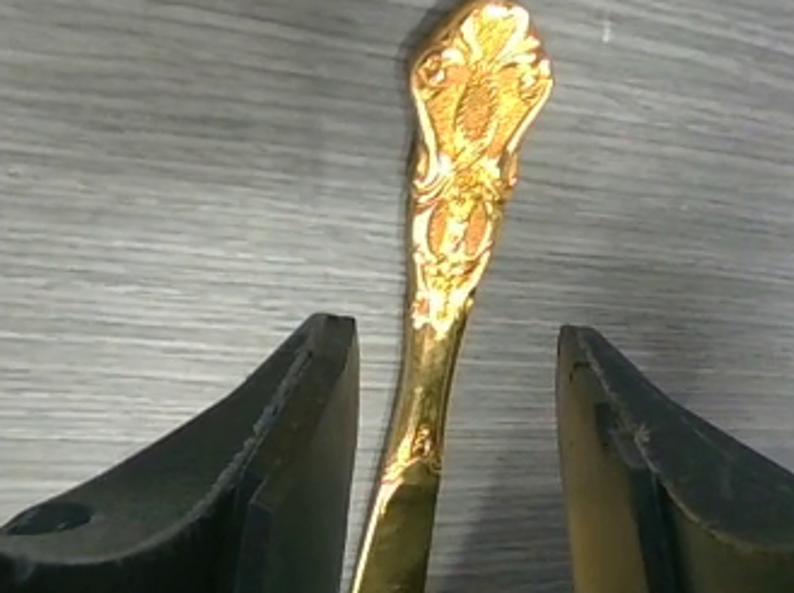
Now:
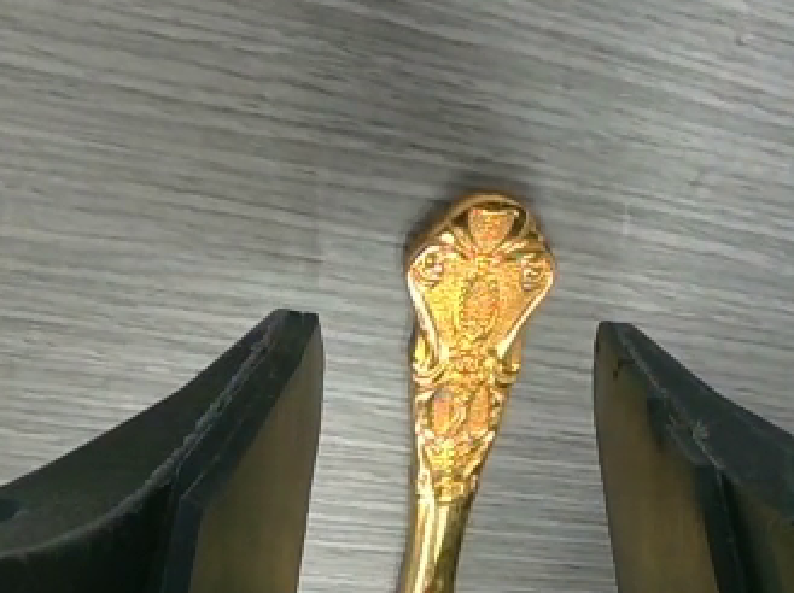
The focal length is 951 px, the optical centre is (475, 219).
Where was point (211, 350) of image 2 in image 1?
[202, 178]
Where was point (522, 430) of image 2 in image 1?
[511, 252]
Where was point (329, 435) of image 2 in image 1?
[321, 266]
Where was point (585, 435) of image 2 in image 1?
[571, 255]
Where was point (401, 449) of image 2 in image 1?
[394, 277]
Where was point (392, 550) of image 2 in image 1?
[385, 387]
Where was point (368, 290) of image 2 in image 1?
[358, 107]
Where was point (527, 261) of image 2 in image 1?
[526, 68]
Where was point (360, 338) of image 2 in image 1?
[351, 160]
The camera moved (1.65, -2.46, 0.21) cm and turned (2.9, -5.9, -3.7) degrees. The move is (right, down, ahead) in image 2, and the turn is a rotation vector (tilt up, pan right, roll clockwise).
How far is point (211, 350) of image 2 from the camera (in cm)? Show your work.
Match in image 1: (202, 178)
Lens distortion: small
Without the rotation = (202, 178) rotated by (-2.9, 5.9, 3.7) degrees = (307, 213)
Shift in y = 213 - 350 = -137 px
Pixels from centre = 213 - 219 = -6 px
Depth = (focal length · move down - pixels from centre · move ahead) / shift = (951 · (-2.46) - (-6) · 0.21) / (-137) = (-2339.46 - (-1.26)) / (-137) = -2338.2 / (-137) = 17.1 cm
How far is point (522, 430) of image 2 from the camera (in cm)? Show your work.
Match in image 1: (511, 252)
Lens distortion: small
Without the rotation = (511, 252) rotated by (-2.9, 5.9, 3.7) degrees = (606, 306)
Shift in y = 306 - 430 = -124 px
Pixels from centre = 306 - 219 = 87 px
Depth = (focal length · move down - pixels from centre · move ahead) / shift = (951 · (-2.46) - 87 · 0.21) / (-124) = (-2339.46 - 18.27) / (-124) = -2357.73 / (-124) = 19.0 cm
